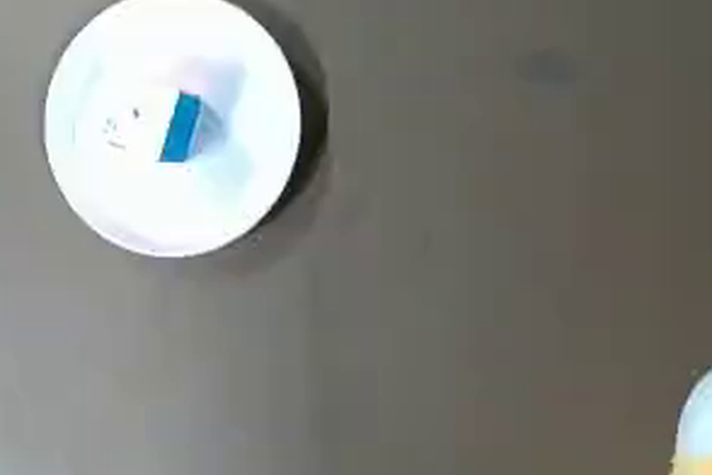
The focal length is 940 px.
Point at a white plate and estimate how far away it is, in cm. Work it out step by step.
Location: (153, 209)
Endpoints: (47, 123), (299, 123)
Apparent size = 299 − 47 = 252 px
True size ≈ 18.0 cm
Distance from the camera = focal length × true size ÷ apparent size = 940 × 18.0 ÷ 252 = 67.1 cm
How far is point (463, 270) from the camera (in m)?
0.651
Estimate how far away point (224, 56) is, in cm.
65.5
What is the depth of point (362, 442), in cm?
66.4
